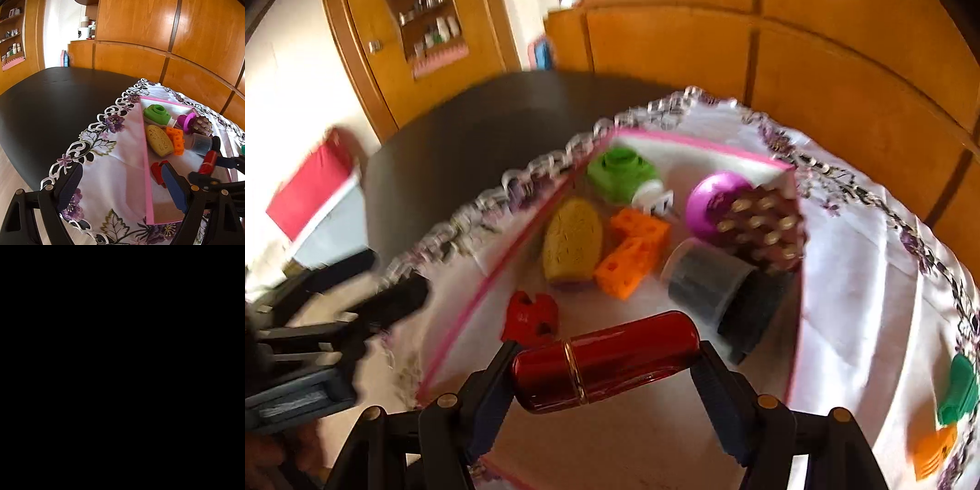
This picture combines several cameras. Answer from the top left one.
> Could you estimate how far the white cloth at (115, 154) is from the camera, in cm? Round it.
20 cm
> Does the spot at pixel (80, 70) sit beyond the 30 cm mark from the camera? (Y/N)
Y
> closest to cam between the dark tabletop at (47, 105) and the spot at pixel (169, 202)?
The spot at pixel (169, 202)
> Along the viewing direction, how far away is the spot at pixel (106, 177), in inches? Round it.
6 in
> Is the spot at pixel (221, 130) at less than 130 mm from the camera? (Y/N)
N
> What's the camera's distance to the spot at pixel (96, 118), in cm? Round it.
27 cm
